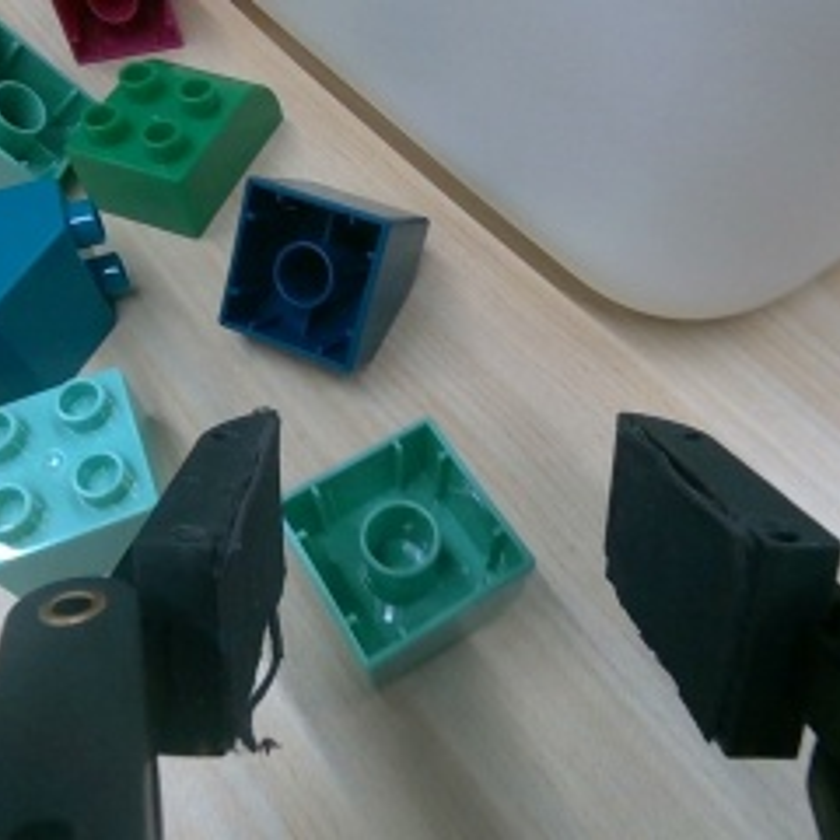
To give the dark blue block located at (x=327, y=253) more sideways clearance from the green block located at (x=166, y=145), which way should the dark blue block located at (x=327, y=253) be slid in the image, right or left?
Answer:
right
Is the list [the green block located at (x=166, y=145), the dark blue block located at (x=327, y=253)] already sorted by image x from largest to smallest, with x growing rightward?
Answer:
no
